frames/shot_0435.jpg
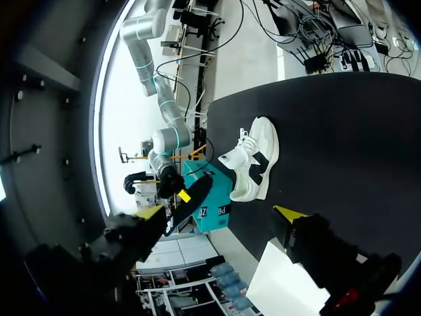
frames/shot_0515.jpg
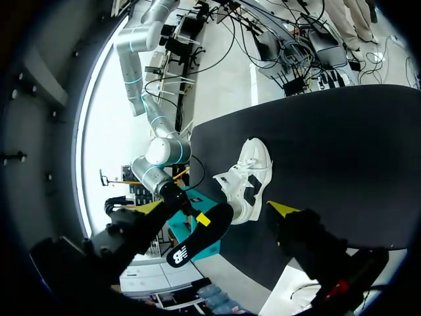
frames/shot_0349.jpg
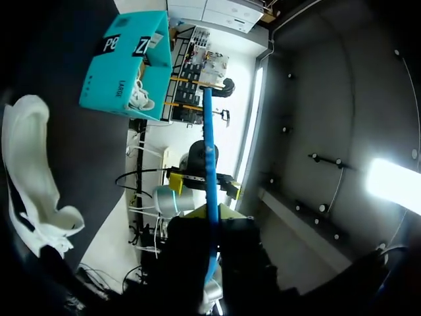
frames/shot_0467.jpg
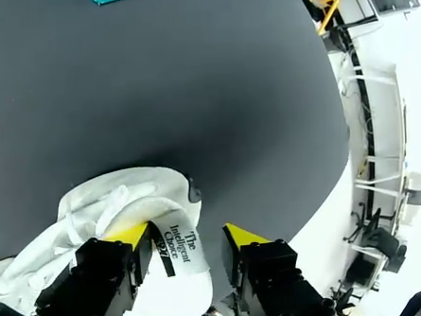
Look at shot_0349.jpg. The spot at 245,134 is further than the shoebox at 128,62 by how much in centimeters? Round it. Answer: Roughly 310 centimeters.
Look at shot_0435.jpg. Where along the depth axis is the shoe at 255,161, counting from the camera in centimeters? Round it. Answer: 42 centimeters or so.
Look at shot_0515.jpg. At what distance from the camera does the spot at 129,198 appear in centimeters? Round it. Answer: It's roughly 252 centimeters from the lens.
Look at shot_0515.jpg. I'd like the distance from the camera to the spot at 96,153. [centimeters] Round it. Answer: Estimated at 227 centimeters.
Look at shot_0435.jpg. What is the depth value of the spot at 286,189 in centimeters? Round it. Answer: Estimated at 39 centimeters.
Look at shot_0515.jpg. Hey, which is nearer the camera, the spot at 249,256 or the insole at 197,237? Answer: The insole at 197,237, it seems.
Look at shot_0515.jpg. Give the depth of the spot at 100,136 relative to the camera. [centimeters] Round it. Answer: 234 centimeters.
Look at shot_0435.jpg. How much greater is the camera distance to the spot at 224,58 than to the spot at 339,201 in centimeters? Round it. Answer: The gap is 205 centimeters.
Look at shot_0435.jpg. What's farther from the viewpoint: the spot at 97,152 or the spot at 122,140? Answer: The spot at 122,140 is further.
